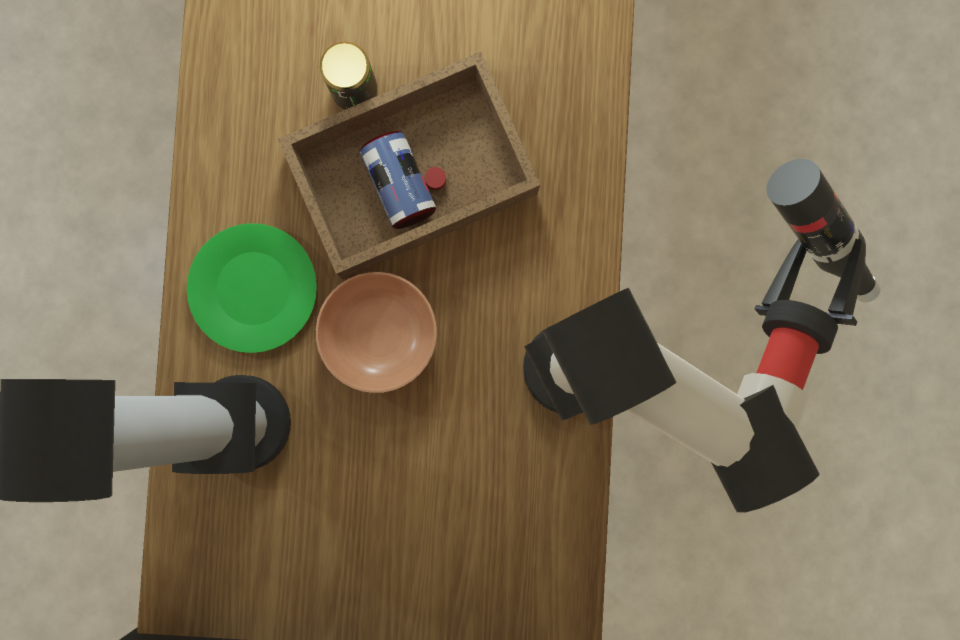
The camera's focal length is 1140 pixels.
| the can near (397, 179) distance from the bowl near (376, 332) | 0.22 m. |
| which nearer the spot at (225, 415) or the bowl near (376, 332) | The spot at (225, 415). |
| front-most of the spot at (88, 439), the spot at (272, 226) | The spot at (88, 439). |
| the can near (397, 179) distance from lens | 1.55 m. |
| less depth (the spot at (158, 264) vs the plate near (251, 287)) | The plate near (251, 287). |
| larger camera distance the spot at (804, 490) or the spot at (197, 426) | The spot at (804, 490). |
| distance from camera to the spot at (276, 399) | 1.56 m. |
